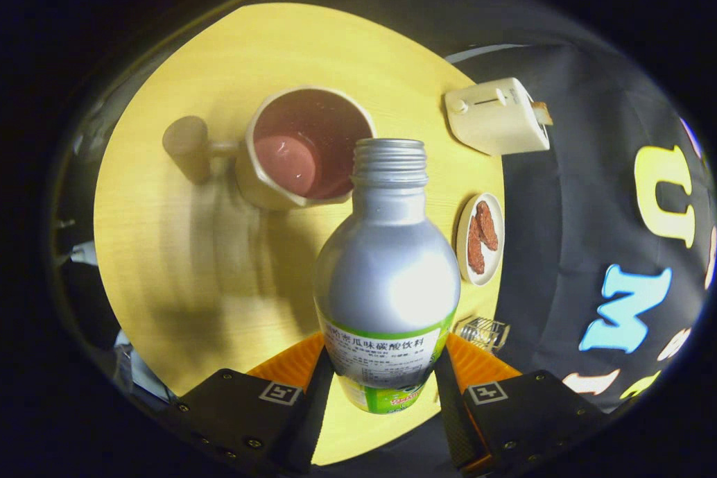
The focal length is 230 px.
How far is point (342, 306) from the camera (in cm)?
7.8
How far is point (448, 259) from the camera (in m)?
0.086
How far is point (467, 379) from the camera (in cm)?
8.1
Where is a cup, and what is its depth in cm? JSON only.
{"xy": [294, 150], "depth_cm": 21.1}
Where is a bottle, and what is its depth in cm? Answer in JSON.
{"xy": [387, 270], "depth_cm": 7.5}
